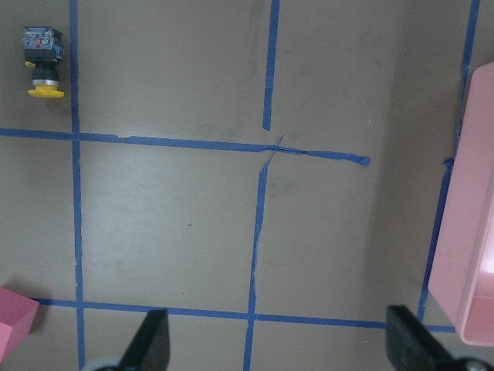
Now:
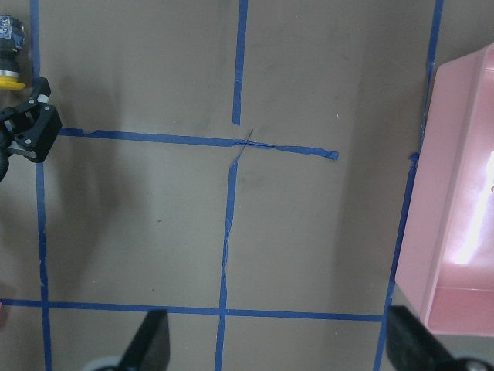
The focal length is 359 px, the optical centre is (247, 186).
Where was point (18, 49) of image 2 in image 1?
[58, 59]
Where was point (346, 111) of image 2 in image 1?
[377, 116]
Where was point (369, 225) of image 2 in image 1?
[401, 231]
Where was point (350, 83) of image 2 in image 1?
[382, 87]
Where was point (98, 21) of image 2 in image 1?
[133, 31]
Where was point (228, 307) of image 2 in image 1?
[256, 311]
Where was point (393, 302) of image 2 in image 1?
[425, 311]
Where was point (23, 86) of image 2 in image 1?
[63, 94]
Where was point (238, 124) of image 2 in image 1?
[268, 129]
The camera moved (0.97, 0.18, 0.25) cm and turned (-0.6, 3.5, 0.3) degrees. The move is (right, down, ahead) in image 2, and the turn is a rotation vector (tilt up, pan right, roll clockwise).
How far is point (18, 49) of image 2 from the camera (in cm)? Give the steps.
Match in image 1: (58, 59)
Lens distortion: small
Without the rotation = (58, 59) rotated by (0.6, -3.5, -0.3) degrees = (28, 51)
Parallax in x = 28 − 18 = 10 px
Pixels from centre = 28 − 247 = -219 px
Depth = (focal length × move right − pixels from centre × move ahead) / parallax = (359 × 0.97 − (-219) × 0.25) / 10 = (348.23 − (-54.75)) / 10 = 402.98 / 10 = 40.3 cm
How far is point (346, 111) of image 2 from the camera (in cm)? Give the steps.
Match in image 1: (377, 116)
Lens distortion: small
Without the rotation = (377, 116) rotated by (0.6, -3.5, -0.3) degrees = (353, 113)
Parallax in x = 353 − 346 = 7 px, too small to triangulate
Depth by eye ≈ 45.0 cm
